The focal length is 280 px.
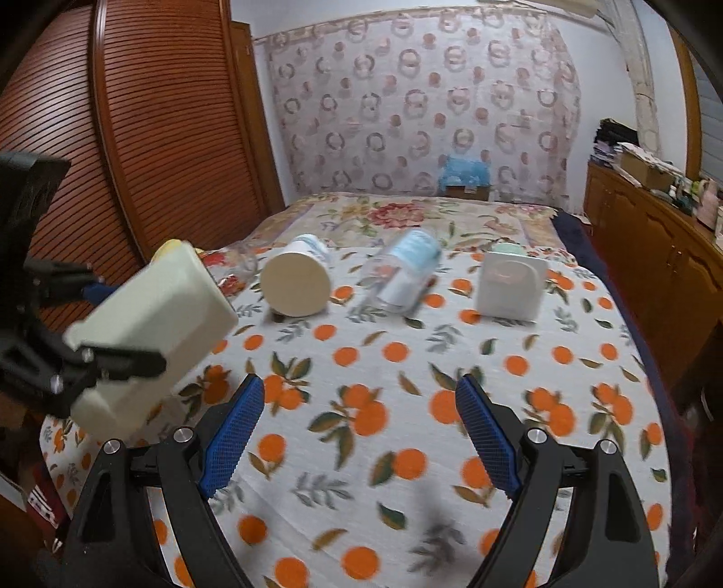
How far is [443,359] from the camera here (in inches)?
8.31

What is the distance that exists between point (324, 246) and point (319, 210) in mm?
1039

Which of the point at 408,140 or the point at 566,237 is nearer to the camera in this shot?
the point at 566,237

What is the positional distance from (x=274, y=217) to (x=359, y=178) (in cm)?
109.3

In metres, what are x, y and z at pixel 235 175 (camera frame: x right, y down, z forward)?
(-0.581, -0.600, 1.103)

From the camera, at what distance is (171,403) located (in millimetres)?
203

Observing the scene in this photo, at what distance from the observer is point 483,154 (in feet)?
5.35

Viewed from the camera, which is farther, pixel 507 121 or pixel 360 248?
pixel 507 121

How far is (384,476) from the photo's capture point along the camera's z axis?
145mm

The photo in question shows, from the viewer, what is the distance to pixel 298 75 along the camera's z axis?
1.58 meters

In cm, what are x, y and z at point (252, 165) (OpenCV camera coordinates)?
(-53.2, -68.9, 118.5)

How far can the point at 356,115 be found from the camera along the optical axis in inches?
67.60

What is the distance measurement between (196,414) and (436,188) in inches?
82.47

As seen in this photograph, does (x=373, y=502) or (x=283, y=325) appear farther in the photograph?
(x=283, y=325)

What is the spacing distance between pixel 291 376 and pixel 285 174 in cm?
232.3

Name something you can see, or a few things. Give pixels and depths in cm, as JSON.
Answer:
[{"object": "cup", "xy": [149, 339], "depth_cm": 12.2}, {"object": "bed", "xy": [406, 362], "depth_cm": 21.5}]

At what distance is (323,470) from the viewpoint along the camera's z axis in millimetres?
153

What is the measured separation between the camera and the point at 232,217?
1135 mm
